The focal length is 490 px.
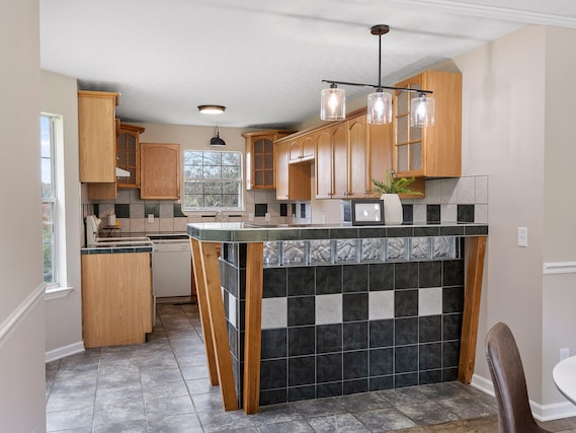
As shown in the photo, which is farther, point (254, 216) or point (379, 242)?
point (254, 216)

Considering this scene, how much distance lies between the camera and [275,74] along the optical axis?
4.31 metres

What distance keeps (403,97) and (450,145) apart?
1.81 feet

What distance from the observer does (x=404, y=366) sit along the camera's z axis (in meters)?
3.46

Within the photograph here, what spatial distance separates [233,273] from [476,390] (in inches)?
73.7

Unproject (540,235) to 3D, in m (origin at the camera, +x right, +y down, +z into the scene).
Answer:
(1.54, 0.12, 3.02)

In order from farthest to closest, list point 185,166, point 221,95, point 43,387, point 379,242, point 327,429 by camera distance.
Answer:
point 185,166
point 221,95
point 379,242
point 327,429
point 43,387

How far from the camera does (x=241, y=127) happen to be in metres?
7.16

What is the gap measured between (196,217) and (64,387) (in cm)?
380

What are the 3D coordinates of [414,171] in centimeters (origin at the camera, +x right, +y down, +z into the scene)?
(95, -34, 373)

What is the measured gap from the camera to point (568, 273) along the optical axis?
3077 mm

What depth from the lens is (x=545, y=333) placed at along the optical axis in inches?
120

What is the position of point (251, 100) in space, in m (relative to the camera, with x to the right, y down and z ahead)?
(-0.40, -1.25, 5.35)

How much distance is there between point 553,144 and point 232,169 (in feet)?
16.3

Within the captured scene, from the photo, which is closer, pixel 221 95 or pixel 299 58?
pixel 299 58

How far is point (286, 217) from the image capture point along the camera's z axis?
7504mm

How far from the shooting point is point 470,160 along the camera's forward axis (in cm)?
360

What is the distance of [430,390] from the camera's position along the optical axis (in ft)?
11.2

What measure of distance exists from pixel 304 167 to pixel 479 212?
3406 mm

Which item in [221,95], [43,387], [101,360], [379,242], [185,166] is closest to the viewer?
[43,387]

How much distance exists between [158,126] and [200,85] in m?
2.35

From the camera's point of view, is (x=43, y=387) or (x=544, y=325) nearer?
(x=43, y=387)

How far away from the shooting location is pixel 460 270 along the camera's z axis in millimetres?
3582
